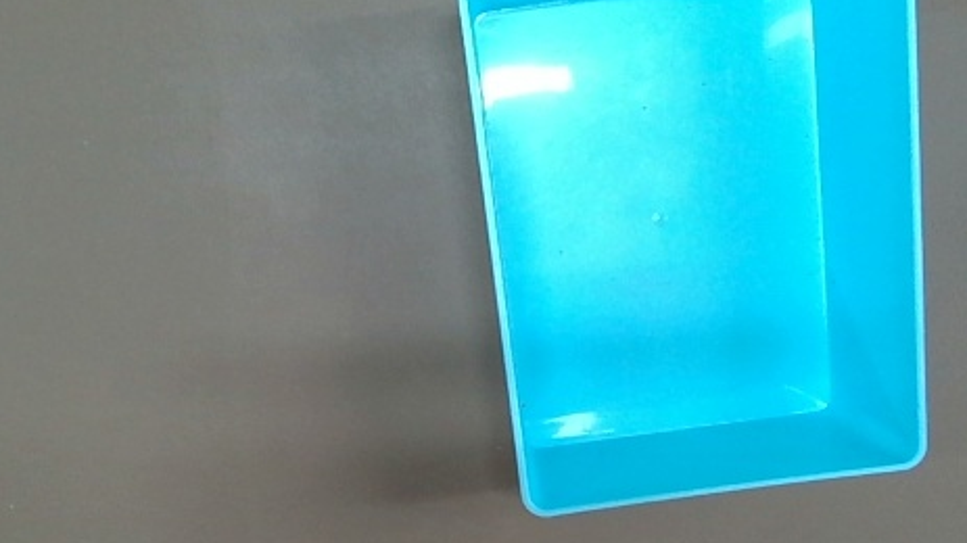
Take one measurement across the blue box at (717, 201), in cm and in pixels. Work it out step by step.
Real span ≈ 25.4 cm
Opposite edges: (490, 230), (917, 176)
Span in the image = √((917 − 490)² + (230 − 176)²) = 430 px
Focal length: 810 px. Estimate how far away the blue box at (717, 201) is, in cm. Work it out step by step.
Distance = focal length × real span ÷ span in the image = 810 × 25.4 ÷ 430 = 47.8 cm
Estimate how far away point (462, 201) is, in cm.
54.5
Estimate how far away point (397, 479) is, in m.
0.579
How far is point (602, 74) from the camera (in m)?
0.530
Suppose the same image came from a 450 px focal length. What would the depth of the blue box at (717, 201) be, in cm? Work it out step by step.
Distance = focal length × real span ÷ span in the image = 450 × 25.4 ÷ 430 = 26.6 cm
